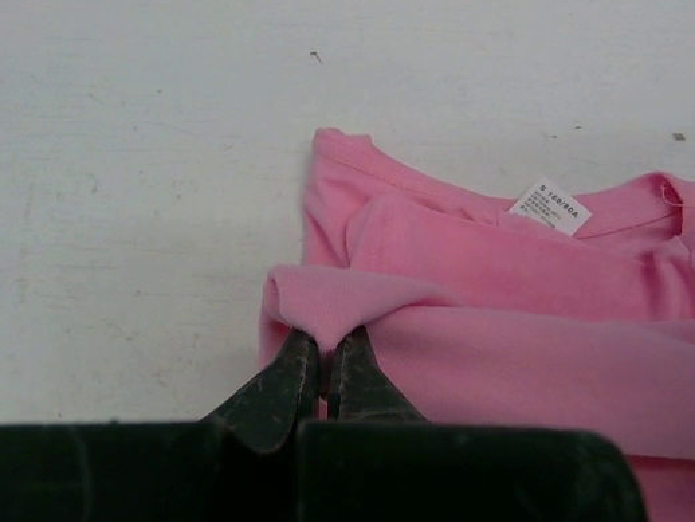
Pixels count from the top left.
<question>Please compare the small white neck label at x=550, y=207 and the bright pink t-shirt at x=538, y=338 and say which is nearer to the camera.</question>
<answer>The bright pink t-shirt</answer>
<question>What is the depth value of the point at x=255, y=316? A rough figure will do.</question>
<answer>Around 24 cm</answer>
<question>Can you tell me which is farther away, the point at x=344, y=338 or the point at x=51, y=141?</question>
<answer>The point at x=51, y=141</answer>
